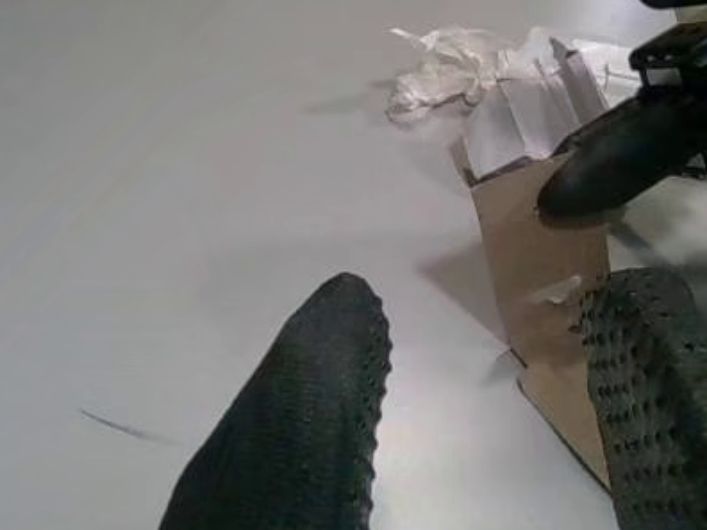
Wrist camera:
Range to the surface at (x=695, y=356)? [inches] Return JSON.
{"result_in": 3}
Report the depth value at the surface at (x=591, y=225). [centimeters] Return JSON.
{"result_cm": 27}
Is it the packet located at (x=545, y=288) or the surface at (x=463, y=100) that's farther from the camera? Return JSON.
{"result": "surface at (x=463, y=100)"}
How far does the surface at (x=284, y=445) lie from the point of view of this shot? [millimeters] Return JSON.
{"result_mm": 66}
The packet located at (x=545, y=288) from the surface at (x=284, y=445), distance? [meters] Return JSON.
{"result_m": 0.22}
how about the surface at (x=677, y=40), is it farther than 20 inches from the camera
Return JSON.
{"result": false}
